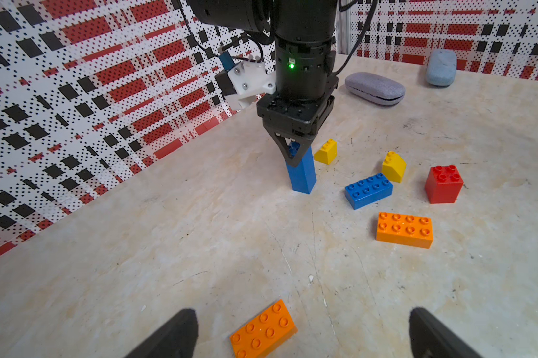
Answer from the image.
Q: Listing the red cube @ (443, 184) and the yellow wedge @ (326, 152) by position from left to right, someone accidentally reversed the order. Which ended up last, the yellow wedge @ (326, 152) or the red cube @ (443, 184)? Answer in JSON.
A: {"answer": "the yellow wedge"}
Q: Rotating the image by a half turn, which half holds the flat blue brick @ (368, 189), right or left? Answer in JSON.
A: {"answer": "left"}
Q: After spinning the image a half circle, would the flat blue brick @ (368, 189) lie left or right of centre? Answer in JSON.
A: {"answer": "left"}
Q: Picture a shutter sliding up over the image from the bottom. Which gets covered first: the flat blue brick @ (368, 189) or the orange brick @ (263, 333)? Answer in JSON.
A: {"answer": "the orange brick"}
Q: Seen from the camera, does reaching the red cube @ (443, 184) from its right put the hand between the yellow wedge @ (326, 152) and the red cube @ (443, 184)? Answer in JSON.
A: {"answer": "no"}
